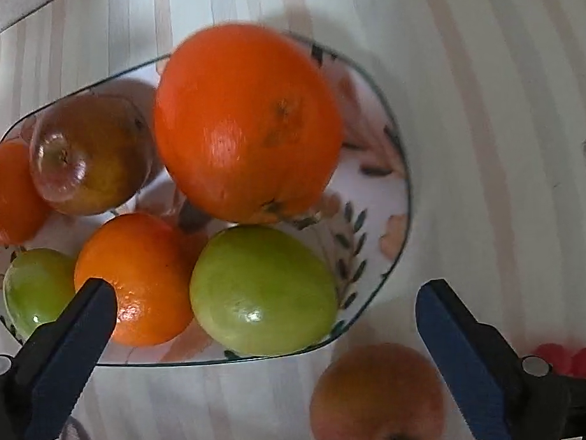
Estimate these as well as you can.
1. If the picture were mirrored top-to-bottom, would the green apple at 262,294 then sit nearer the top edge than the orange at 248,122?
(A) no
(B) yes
(B)
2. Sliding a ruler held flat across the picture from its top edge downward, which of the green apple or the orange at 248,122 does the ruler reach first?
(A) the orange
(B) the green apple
(A)
